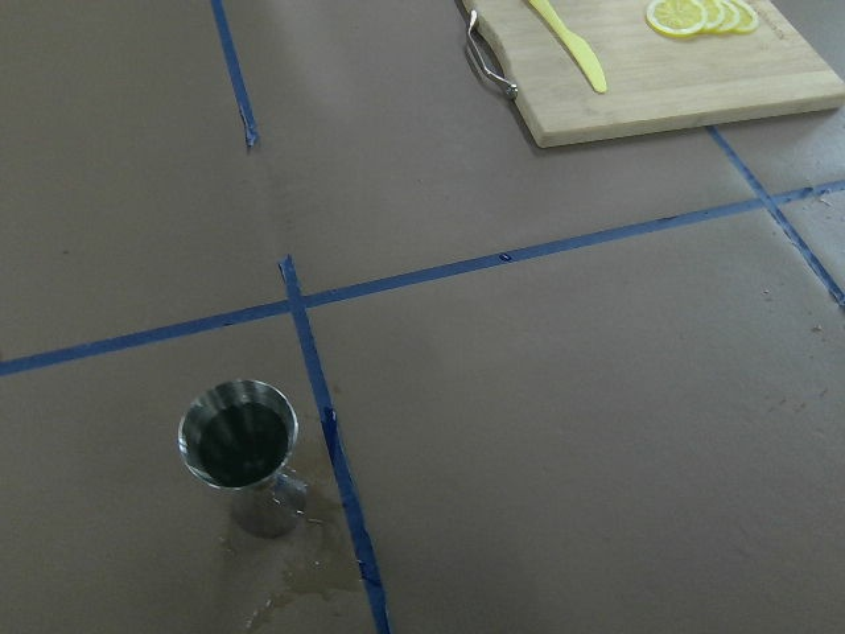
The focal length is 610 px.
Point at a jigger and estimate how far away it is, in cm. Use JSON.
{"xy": [239, 428], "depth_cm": 27.8}
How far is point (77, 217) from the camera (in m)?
0.44
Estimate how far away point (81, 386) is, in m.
0.38
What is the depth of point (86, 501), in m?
0.34
